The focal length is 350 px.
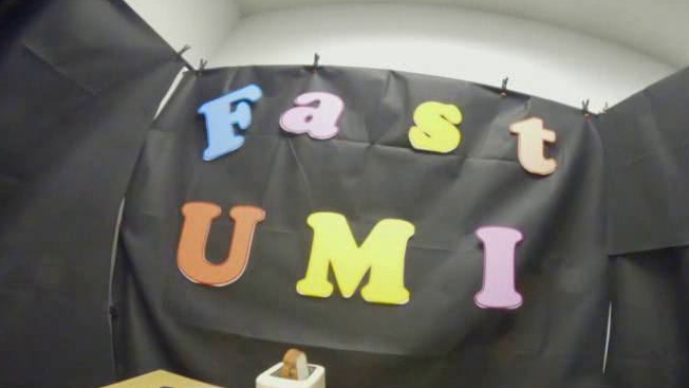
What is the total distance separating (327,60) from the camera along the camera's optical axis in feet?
5.343

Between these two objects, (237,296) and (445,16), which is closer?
(237,296)

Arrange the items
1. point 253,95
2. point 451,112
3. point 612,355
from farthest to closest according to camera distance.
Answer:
point 253,95
point 451,112
point 612,355

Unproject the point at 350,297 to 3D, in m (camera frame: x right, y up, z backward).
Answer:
(0.010, -0.346, -0.983)

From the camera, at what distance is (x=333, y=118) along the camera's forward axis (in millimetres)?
1344

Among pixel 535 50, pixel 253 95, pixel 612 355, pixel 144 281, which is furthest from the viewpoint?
pixel 535 50

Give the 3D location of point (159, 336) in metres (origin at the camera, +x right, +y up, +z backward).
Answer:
(-0.717, -0.512, -1.036)

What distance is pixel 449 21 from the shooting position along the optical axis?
6.184ft

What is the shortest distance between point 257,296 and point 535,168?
3.534 feet

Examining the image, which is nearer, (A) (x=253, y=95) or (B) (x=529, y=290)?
(B) (x=529, y=290)

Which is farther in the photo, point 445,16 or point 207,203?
point 445,16

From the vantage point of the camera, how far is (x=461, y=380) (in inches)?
32.17

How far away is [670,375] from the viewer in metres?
0.478

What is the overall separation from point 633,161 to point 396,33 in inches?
58.26

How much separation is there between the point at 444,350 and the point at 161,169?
135.9 cm

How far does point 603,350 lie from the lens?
30.23 inches

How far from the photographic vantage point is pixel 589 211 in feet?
3.317

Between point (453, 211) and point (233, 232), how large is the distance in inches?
29.51

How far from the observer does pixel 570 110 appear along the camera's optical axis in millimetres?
1242

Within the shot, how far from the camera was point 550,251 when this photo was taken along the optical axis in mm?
968

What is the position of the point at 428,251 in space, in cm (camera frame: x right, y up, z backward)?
(25.5, -19.8, -102.2)

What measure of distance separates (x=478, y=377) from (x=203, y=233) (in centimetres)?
107.1

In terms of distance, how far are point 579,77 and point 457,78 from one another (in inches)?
31.89
